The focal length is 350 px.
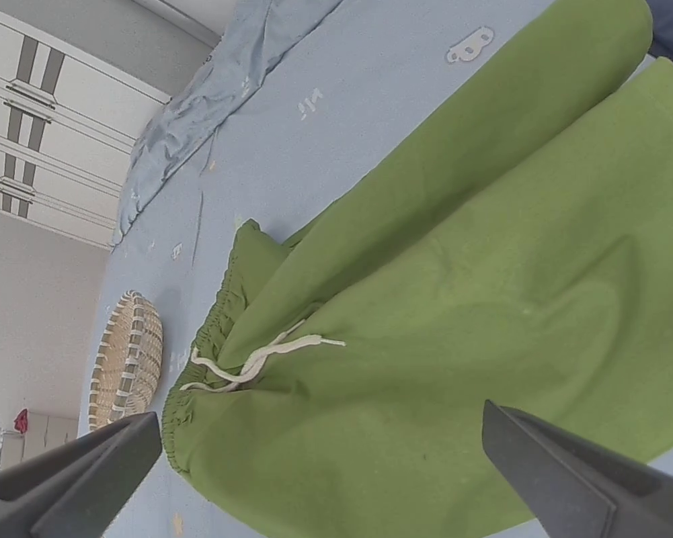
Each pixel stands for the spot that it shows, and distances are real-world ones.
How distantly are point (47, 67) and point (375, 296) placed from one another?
1589 millimetres

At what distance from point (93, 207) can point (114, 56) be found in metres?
1.08

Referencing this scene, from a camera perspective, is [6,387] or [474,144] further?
[6,387]

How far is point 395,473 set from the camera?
200 mm

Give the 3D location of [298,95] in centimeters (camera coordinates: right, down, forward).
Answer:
(-5.6, -26.2, 48.5)

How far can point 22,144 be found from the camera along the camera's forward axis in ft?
4.13

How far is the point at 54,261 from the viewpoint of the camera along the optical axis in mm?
2058

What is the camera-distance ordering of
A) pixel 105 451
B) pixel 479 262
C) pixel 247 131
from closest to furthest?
pixel 105 451 < pixel 479 262 < pixel 247 131

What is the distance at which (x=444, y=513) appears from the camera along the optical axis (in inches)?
7.15

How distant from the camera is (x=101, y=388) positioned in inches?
24.01

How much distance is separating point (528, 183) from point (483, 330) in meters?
0.08

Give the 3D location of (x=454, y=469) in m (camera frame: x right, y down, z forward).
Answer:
(0.068, 0.114, 0.179)

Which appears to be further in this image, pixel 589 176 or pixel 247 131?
pixel 247 131

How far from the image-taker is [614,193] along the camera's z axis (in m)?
0.13

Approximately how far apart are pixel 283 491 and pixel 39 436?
319.3cm

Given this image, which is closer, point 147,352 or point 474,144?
point 474,144

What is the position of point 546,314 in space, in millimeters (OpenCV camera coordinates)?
(107, 24, 162)

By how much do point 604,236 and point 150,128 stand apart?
139.5 cm

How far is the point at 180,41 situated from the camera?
4.408 ft

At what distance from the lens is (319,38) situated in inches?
19.67

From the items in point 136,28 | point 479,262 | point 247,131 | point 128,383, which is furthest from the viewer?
point 136,28

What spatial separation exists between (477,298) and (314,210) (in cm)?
23.6

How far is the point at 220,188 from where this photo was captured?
586 millimetres
